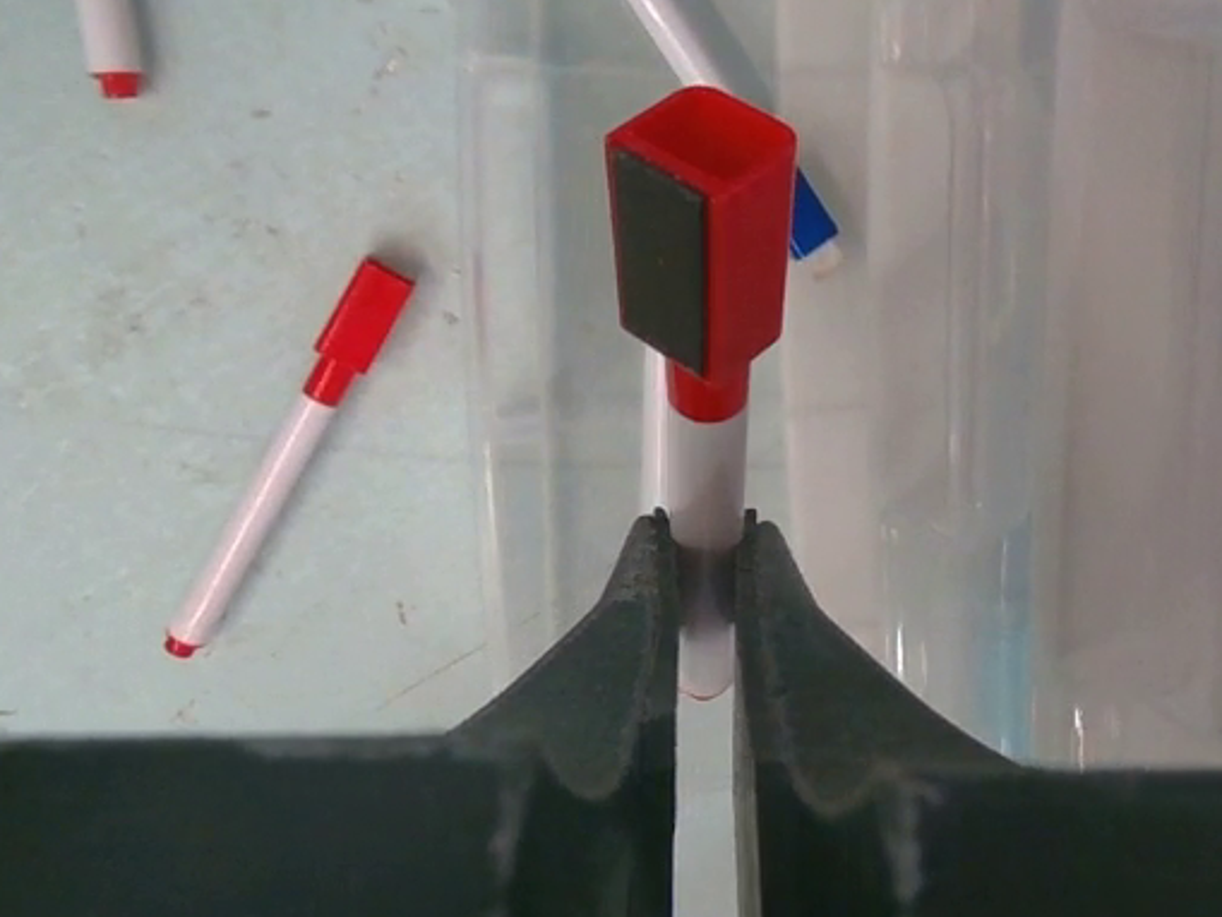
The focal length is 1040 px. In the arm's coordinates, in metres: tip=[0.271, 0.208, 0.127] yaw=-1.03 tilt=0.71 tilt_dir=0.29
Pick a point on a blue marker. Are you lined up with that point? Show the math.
Blue marker: at (659, 18)
Where the gripper would land, going straight down: (612, 394)
Offset right in the image ≈ 0.010 m
Offset up in the image ≈ 0.089 m
Image right, in the arm's axes = (cos(yaw), sin(yaw)) = (cos(-1.03), sin(-1.03)) = (0.515, -0.857)
Image up, in the arm's axes = (-sin(yaw), cos(yaw)) = (0.857, 0.515)
Move = offset right × image right + offset up × image up = 0.010 × (0.515, -0.857) + 0.089 × (0.857, 0.515) = (0.081, 0.037) m
Target = tip + move = (0.271, 0.208) + (0.081, 0.037) = (0.352, 0.245) m
Length of the move = √(0.081² + 0.037²) = 0.089 m
Lined up (within 0.02 m)? 0.089 ≥ 0.02, so no
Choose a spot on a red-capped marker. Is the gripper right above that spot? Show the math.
Red-capped marker: at (378, 294)
Where the gripper would land, going straight down: (612, 394)
Offset right in the image ≈ -0.053 m
Offset up in the image ≈ 0.027 m
Image right, in the arm's axes = (cos(yaw), sin(yaw)) = (cos(-1.03), sin(-1.03)) = (0.515, -0.857)
Image up, in the arm's axes = (-sin(yaw), cos(yaw)) = (0.857, 0.515)
Move = offset right × image right + offset up × image up = -0.053 × (0.515, -0.857) + 0.027 × (0.857, 0.515) = (-0.004, 0.059) m
Target = tip + move = (0.271, 0.208) + (-0.004, 0.059) = (0.267, 0.267) m
Length of the move = √((-0.004)² + 0.059²) = 0.059 m
Lined up (within 0.02 m)? 0.059 ≥ 0.02, so no
